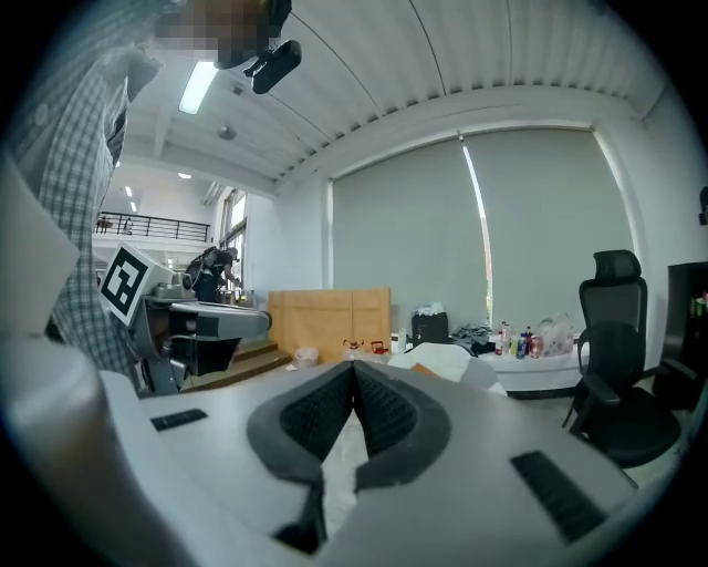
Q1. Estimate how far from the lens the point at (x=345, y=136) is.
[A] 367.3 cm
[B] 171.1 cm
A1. [B] 171.1 cm

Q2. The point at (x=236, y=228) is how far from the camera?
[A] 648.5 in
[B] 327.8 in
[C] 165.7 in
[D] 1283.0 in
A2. [C] 165.7 in

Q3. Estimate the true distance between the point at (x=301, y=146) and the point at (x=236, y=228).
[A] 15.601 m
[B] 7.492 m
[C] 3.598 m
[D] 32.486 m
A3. [C] 3.598 m

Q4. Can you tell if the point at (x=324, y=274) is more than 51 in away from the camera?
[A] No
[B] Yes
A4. [B] Yes

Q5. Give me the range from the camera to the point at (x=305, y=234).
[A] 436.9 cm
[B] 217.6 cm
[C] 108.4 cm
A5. [B] 217.6 cm

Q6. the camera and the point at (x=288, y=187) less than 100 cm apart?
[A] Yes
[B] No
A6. [B] No

